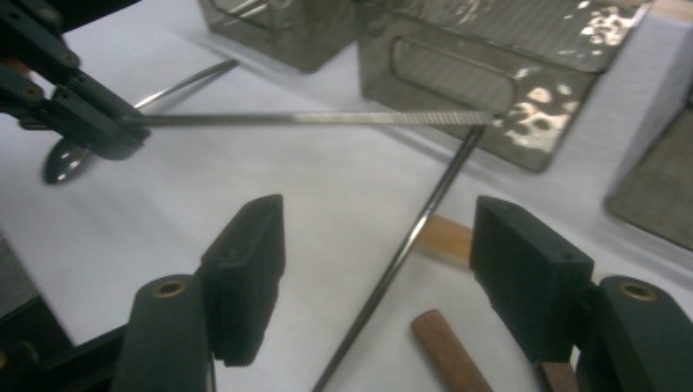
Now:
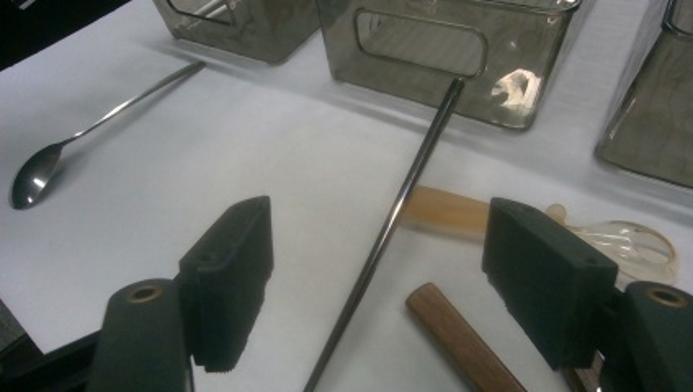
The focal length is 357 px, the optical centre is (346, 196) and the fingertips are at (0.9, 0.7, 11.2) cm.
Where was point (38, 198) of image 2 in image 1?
[69, 177]
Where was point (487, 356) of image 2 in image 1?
[482, 387]
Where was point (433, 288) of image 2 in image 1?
[438, 315]
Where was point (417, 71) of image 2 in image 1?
[445, 102]
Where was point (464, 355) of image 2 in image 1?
[461, 383]
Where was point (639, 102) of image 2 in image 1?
[654, 162]
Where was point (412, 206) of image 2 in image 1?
[427, 233]
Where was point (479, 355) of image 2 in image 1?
[474, 384]
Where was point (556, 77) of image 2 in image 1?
[576, 124]
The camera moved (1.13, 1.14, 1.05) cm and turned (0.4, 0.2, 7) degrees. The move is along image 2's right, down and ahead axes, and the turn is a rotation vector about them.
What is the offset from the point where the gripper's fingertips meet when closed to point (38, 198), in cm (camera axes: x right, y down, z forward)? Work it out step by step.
Same point in image 1: (69, 177)
Lens distortion: small
Corrected for the turn = (69, 177) rotated by (-0.4, -0.2, -7) degrees = (67, 214)
Disparity in x = 67 - 38 = 29 px
Pixels from centre = 67 - 346 = -279 px
Depth = (focal length * move right - pixels from centre * move ahead) / disparity = (357 * 1.13 - (-279) * 1.05) / 29 = (403.41 - (-292.95)) / 29 = 696.36 / 29 = 24.0 cm
Right of the camera ~ -20.9 cm
Down from the camera ~ 0.2 cm
Offset = (right, down, depth) - fingertips = (-20.9, 0.2, 24.0) - (0.9, 0.7, 11.2) = (-21.8, -0.5, 12.8) cm
Between the fingers? no
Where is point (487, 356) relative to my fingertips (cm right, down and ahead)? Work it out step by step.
Same point in image 1: (482, 387)
Lens distortion: small
Corrected for the turn = (482, 387) rotated by (-0.4, -0.2, -7) degrees = (504, 372)
Disparity in x = 504 - 487 = 17 px
Pixels from centre = 504 - 346 = 158 px
Depth = (focal length * move right - pixels from centre * move ahead) / disparity = (357 * 1.13 - 158 * 1.05) / 17 = (403.41 - 165.9) / 17 = 237.51 / 17 = 14.0 cm
Right of the camera = (x - centre x) * depth / focal length = (487 - 346) * 14.0 / 357 = 5.5 cm
Down from the camera = (y - centre y) * depth / focal length = (356 - 196) * 14.0 / 357 = 6.3 cm
Offset = (right, down, depth) - fingertips = (5.5, 6.3, 14.0) - (0.9, 0.7, 11.2) = (4.6, 5.6, 2.8) cm
Between the fingers? no
